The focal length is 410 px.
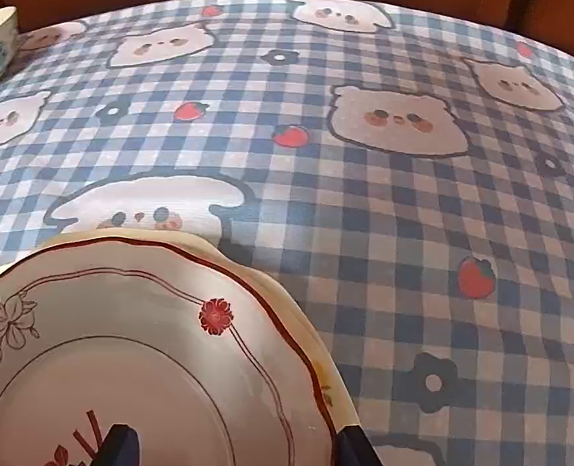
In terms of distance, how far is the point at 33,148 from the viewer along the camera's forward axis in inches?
10.57

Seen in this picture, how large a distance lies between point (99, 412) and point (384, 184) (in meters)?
0.194

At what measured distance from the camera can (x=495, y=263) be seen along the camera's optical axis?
209 millimetres

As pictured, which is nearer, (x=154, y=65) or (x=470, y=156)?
(x=470, y=156)

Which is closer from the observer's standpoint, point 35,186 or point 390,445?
point 390,445

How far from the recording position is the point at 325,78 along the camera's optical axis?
307 mm

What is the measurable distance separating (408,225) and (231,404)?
0.143 m

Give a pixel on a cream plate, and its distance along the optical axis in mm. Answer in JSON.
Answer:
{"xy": [327, 379], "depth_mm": 118}

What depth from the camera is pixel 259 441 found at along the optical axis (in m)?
0.114

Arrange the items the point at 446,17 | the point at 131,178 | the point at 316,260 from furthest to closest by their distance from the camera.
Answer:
the point at 446,17
the point at 131,178
the point at 316,260

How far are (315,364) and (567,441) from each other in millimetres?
152

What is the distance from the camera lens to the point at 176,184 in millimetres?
237

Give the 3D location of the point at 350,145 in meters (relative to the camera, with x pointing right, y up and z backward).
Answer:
(0.041, 0.057, -0.258)

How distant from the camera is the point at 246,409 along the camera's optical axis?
122mm

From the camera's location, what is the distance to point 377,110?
284 mm

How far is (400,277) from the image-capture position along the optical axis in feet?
0.659

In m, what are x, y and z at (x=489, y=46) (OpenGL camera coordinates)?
(0.216, 0.211, -0.365)

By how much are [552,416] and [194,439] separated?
0.174m
